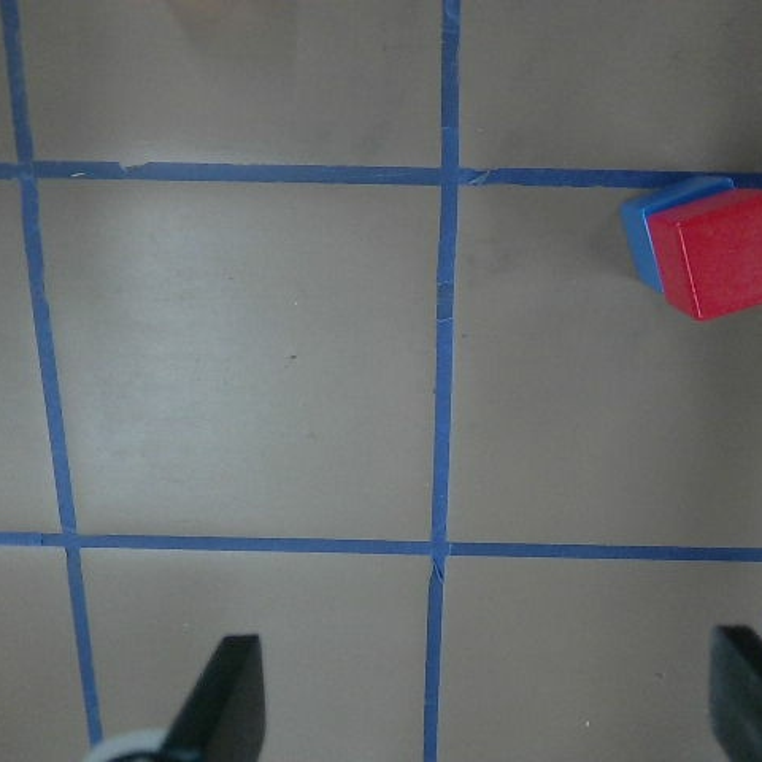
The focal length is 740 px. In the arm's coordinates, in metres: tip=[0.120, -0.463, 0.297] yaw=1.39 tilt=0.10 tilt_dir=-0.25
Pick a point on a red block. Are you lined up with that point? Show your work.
Red block: at (721, 246)
Where the gripper would land: (450, 370)
Gap right in the picture ≈ 0.124 m
Gap up in the picture ≈ 0.077 m
Picture right, in the arm's axes = (cos(yaw), sin(yaw)) = (cos(1.39), sin(1.39)) = (0.180, 0.984)
Picture up, in the arm's axes = (-sin(yaw), cos(yaw)) = (-0.984, 0.180)
Move = gap right × picture right + gap up × picture up = 0.124 × (0.180, 0.984) + 0.077 × (-0.984, 0.180) = (-0.053, 0.136) m
Goal = tip + move = (0.120, -0.463) + (-0.053, 0.136) = (0.067, -0.327) m
Distance to move = √((-0.053)² + 0.136²) = 0.146 m
Lined up (within 0.02 m)? 0.146 ≥ 0.02, so no
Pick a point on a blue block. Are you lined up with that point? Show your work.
Blue block: at (694, 189)
Where the gripper would land: (450, 370)
Gap right in the picture ≈ 0.127 m
Gap up in the picture ≈ 0.105 m
Picture right, in the arm's axes = (cos(yaw), sin(yaw)) = (cos(1.39), sin(1.39)) = (0.180, 0.984)
Picture up, in the arm's axes = (-sin(yaw), cos(yaw)) = (-0.984, 0.180)
Move = gap right × picture right + gap up × picture up = 0.127 × (0.180, 0.984) + 0.105 × (-0.984, 0.180) = (-0.080, 0.144) m
Goal = tip + move = (0.120, -0.463) + (-0.080, 0.144) = (0.040, -0.319) m
Distance to move = √((-0.080)² + 0.144²) = 0.165 m
Lined up (within 0.02 m)? 0.165 ≥ 0.02, so no
